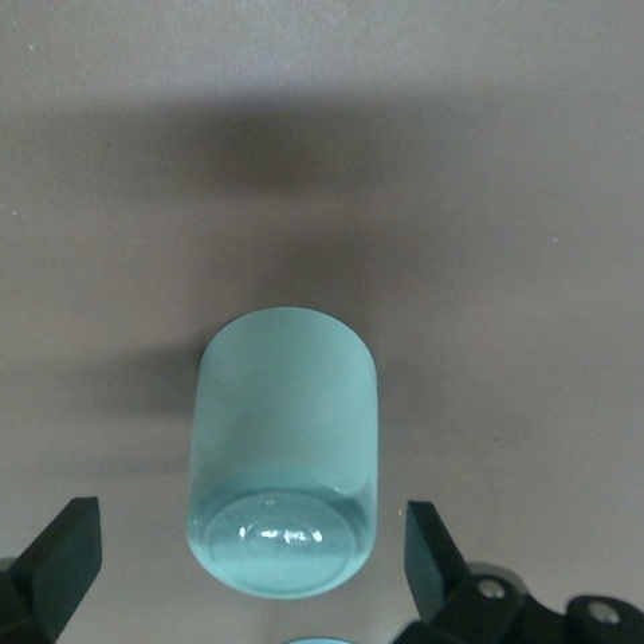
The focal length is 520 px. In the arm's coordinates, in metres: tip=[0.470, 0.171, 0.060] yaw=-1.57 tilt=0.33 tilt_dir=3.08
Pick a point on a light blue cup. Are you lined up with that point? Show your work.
Light blue cup: at (282, 472)
Spot straight below the gripper: (259, 513)
Gap right in the picture ≈ 0.009 m
Gap up in the picture ≈ 0.028 m
Picture right, in the arm's axes = (cos(yaw), sin(yaw)) = (cos(-1.57), sin(-1.57)) = (0.001, -1.000)
Picture up, in the arm's axes = (-sin(yaw), cos(yaw)) = (1.000, 0.001)
Move = gap right * picture right + gap up * picture up = 0.009 * (0.001, -1.000) + 0.028 * (1.000, 0.001) = (0.028, -0.009) m
New position = tip + move = (0.470, 0.171) + (0.028, -0.009) = (0.498, 0.162) m
Distance to move = sqrt(0.028^2 + (-0.009)^2) = 0.029 m
Lined up (within 0.02 m)? 0.029 >= 0.02, so no
